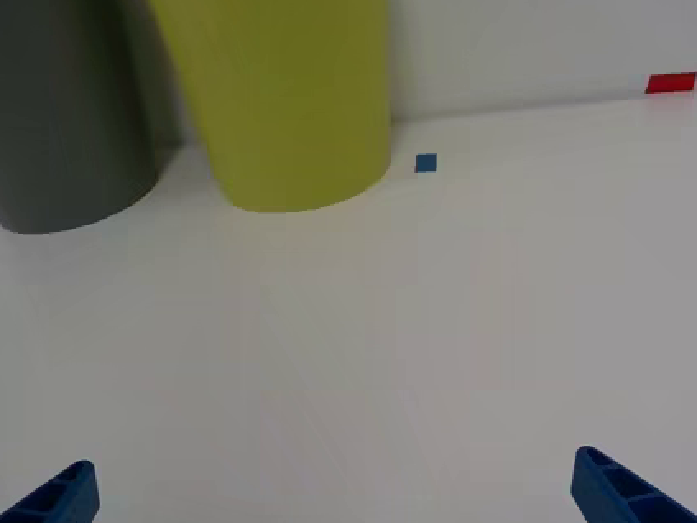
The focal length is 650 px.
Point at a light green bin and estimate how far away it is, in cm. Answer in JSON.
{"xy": [280, 38], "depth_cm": 44.7}
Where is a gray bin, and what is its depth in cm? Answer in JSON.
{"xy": [41, 71], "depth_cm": 48.9}
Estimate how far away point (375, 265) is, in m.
0.451
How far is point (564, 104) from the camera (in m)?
0.646
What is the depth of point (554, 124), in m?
0.611
